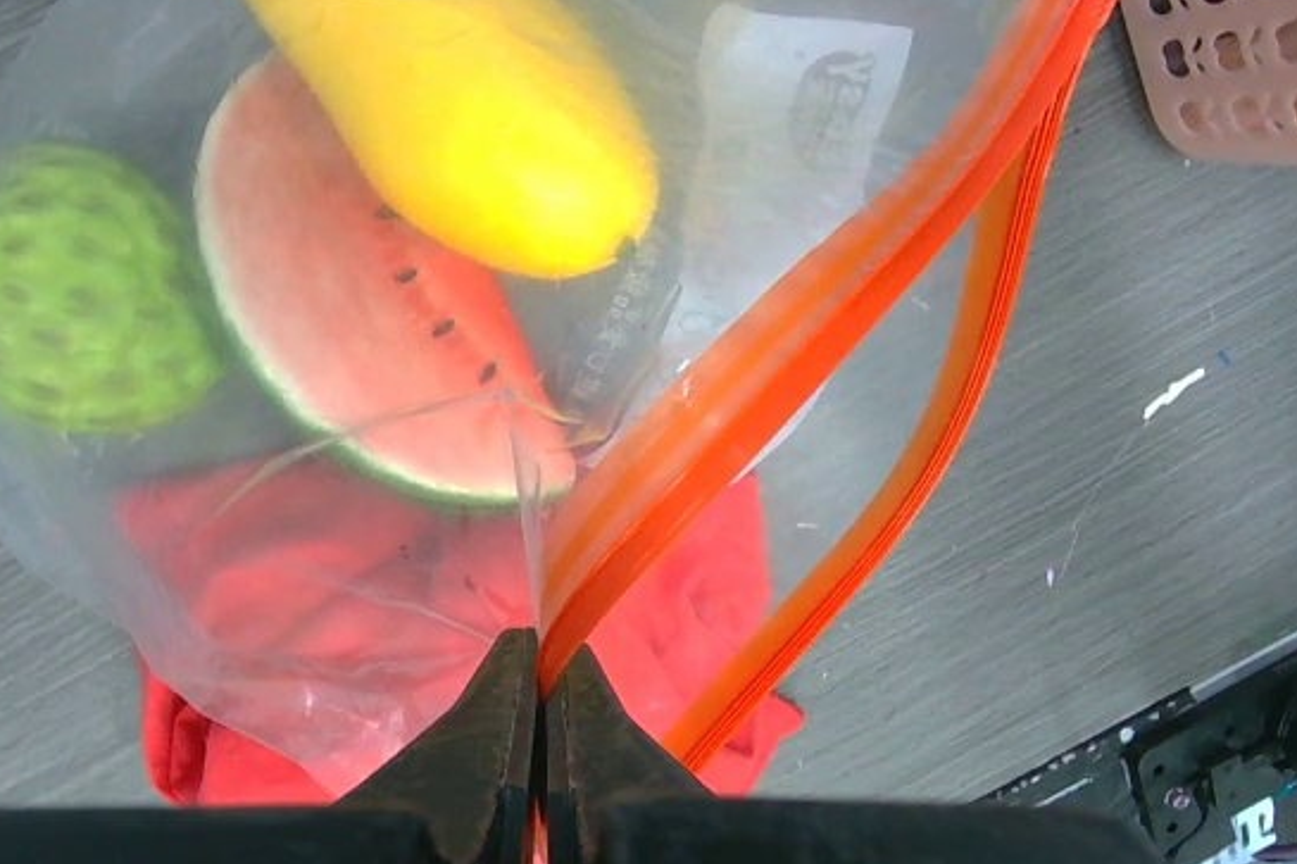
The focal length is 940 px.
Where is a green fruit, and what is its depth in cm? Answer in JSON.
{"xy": [70, 301], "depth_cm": 25.3}
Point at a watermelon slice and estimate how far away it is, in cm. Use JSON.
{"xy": [384, 336], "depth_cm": 27.2}
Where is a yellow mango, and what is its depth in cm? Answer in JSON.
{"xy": [479, 105], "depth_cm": 22.9}
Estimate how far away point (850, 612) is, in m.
0.396
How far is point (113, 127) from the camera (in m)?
0.266
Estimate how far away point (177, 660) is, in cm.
30.2
